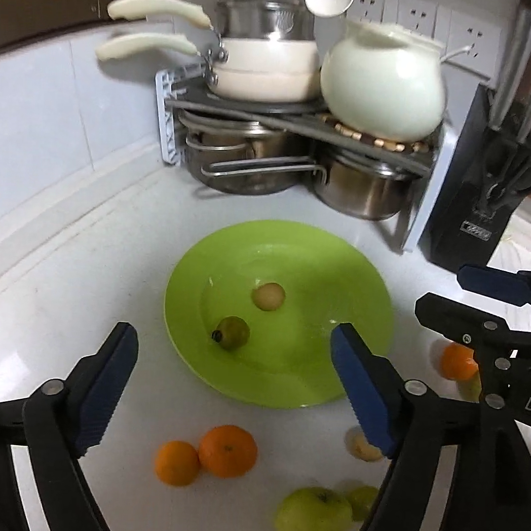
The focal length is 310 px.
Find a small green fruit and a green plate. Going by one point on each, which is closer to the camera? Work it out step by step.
Small green fruit: at (230, 333), depth: about 23.8 cm
Green plate: at (331, 284), depth: about 30.5 cm
Compare the depths: 23.8 < 30.5
Closer: small green fruit
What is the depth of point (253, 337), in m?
0.260
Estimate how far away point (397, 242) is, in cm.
36.7
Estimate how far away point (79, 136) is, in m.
0.353
